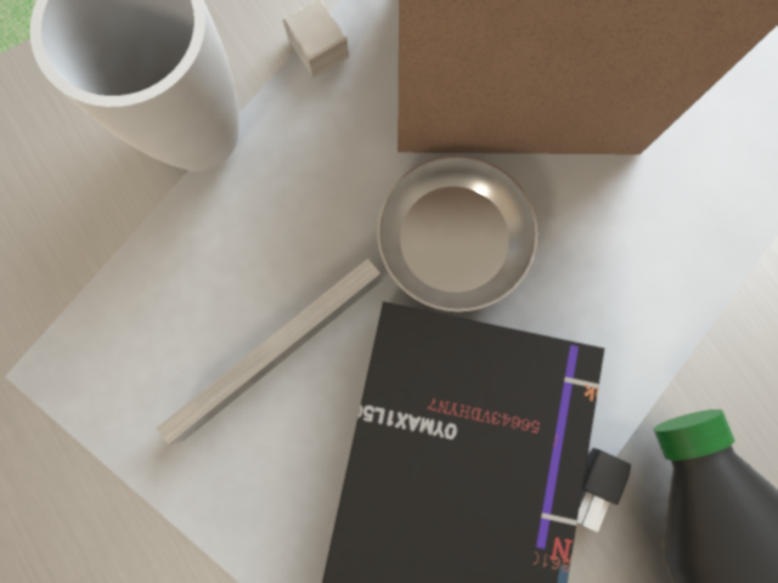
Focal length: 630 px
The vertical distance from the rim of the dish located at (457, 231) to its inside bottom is 0.014 m.
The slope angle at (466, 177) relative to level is 45 degrees.
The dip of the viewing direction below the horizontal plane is 81 degrees.
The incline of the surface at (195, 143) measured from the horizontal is 84 degrees.
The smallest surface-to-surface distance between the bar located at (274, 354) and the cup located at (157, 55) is 0.086 m.
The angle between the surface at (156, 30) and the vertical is 6 degrees.
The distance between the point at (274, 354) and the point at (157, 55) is 0.152 m.
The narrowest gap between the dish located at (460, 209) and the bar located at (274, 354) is 0.004 m.
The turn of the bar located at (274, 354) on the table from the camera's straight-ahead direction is 52 degrees.
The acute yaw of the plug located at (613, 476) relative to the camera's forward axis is 26 degrees.
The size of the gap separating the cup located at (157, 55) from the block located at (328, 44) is 0.041 m.
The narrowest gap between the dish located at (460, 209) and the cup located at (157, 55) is 0.080 m.
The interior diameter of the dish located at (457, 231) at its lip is 0.076 m.
